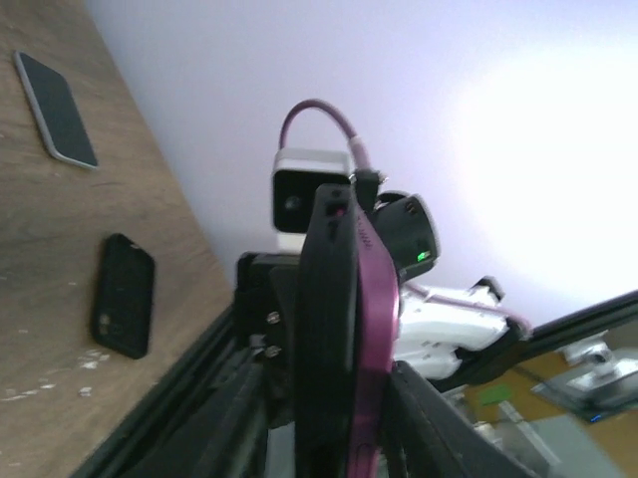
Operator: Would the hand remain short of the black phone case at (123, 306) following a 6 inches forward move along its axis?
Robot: yes
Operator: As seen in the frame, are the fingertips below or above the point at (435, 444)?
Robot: above
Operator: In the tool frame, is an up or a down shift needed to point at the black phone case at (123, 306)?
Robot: down
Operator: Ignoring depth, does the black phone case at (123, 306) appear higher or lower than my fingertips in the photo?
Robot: higher
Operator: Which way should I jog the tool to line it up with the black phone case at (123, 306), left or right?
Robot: left
